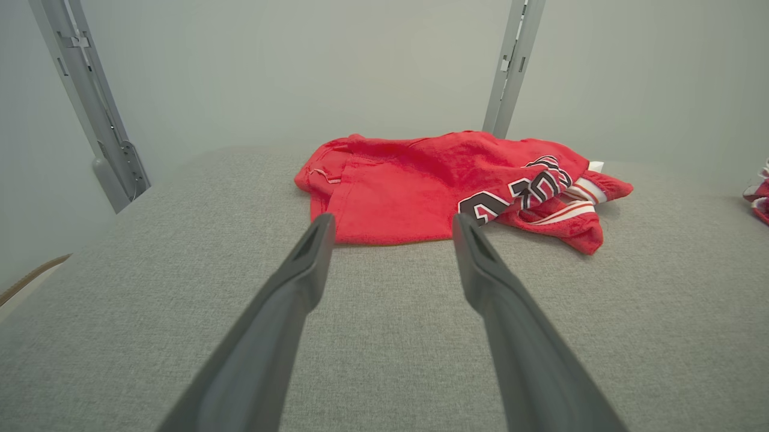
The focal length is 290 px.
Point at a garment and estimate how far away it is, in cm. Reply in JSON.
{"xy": [421, 185], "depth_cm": 35.3}
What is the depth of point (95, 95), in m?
0.656
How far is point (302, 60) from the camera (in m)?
0.695
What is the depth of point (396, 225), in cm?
29.7
